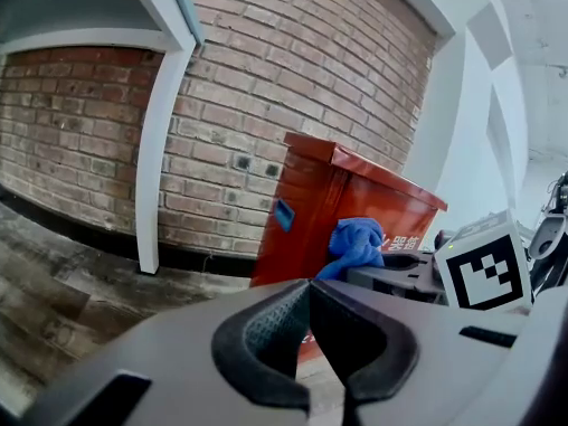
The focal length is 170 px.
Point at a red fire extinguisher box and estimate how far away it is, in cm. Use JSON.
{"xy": [325, 185], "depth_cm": 20.1}
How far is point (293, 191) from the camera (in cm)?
27.0
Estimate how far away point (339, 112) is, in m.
0.563
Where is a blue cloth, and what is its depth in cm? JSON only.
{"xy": [356, 240], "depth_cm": 19.6}
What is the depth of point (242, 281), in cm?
59.9
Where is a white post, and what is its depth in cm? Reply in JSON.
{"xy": [159, 111], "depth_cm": 31.1}
